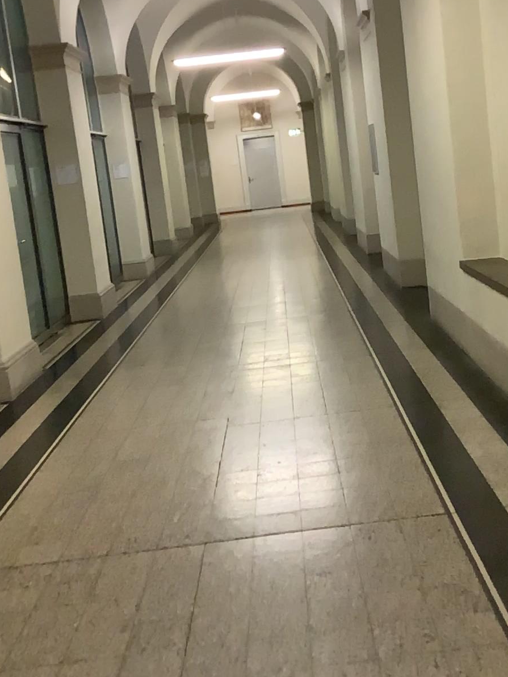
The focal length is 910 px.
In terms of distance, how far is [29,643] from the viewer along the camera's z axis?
126 inches

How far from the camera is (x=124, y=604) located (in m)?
3.38

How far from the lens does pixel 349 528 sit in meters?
3.79

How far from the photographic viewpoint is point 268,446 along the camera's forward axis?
16.1 ft

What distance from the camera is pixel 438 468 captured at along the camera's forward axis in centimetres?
429

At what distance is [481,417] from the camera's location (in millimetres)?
4842

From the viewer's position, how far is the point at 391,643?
2.89 m

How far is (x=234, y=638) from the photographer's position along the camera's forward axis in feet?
9.99
